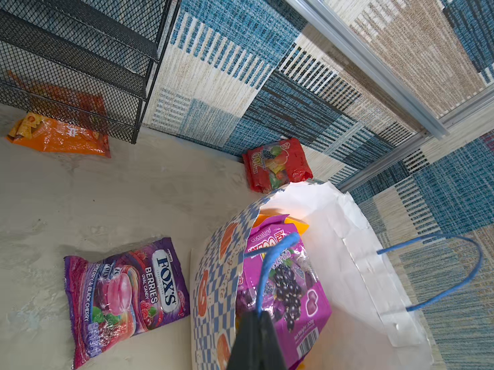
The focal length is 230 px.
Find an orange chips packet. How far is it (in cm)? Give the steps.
Position in the image: (57, 138)
Edges: (56, 152), (65, 122)
Apparent size = sqrt((65 - 56)^2 + (152 - 122)^2) = 31 px
Physical size: about 5.2 cm
Depth = focal length * physical size / apparent size = 230 * 5.2 / 31 = 38.6 cm
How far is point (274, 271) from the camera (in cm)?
30.8
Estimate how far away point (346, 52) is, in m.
0.42
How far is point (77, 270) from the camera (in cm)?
32.4
